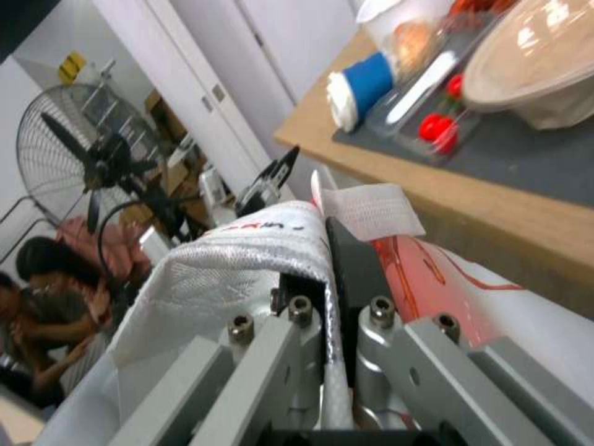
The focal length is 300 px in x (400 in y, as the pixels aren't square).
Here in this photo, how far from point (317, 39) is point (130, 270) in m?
1.278

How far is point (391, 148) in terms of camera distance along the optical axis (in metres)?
0.467

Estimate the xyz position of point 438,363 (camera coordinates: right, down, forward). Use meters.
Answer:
(0.032, 0.024, 0.069)

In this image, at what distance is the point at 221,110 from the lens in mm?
1068

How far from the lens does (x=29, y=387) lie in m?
1.384

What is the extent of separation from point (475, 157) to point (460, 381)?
0.335 m

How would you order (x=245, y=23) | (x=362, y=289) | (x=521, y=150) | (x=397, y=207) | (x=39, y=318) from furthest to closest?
(x=39, y=318), (x=245, y=23), (x=521, y=150), (x=397, y=207), (x=362, y=289)

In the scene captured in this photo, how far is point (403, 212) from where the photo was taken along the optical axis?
18.9 cm

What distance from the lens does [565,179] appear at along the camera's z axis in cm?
26.0

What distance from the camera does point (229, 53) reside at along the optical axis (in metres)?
1.154

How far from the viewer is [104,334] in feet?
5.109

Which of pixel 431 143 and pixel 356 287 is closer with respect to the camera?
pixel 356 287

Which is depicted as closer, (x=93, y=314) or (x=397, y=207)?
(x=397, y=207)

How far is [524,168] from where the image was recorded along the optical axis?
11.54 inches

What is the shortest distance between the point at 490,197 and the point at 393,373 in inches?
10.97

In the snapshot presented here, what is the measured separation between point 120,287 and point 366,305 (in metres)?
1.746

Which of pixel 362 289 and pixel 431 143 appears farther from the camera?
pixel 431 143

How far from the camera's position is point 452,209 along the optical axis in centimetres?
32.6

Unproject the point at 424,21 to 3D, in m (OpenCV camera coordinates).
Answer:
(0.219, -0.267, 0.517)

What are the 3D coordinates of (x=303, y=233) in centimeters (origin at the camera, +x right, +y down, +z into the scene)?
(0.2, 0.2, 12.3)

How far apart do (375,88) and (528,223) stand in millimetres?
328

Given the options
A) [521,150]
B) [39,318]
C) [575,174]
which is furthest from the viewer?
[39,318]

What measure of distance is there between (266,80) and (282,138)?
47.3 centimetres
